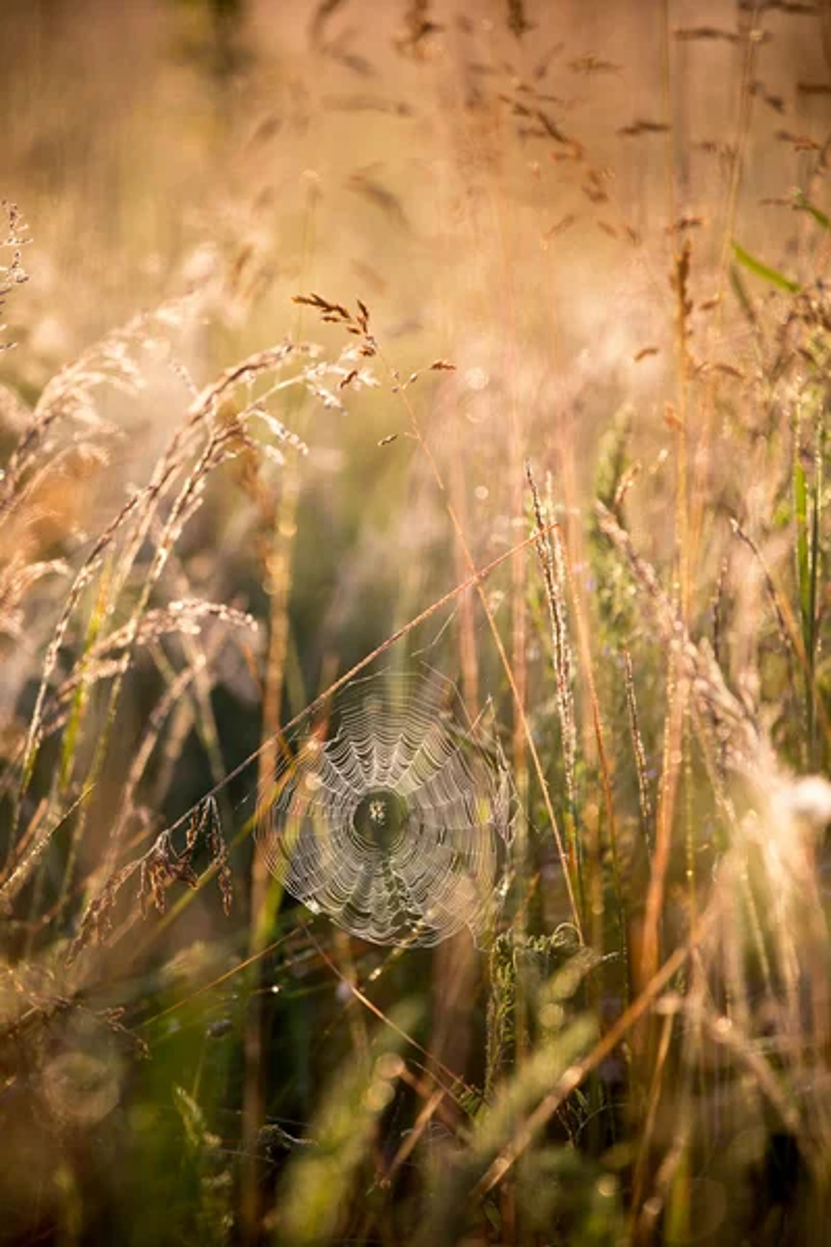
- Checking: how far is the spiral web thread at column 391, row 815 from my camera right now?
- 101.1 cm
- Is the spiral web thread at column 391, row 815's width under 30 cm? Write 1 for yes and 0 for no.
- 1
